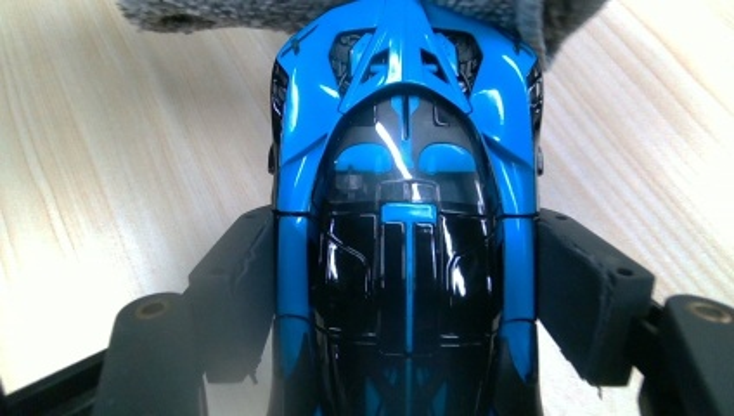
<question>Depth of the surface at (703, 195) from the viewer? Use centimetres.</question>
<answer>15.7 cm.</answer>
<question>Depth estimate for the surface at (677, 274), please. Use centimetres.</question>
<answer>14.8 cm.</answer>
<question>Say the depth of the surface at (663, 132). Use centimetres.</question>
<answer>16.5 cm.</answer>
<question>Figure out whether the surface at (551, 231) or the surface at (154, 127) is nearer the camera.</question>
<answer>The surface at (551, 231).</answer>
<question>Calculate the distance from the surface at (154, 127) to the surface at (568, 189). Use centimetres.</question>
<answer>19.4 cm.</answer>
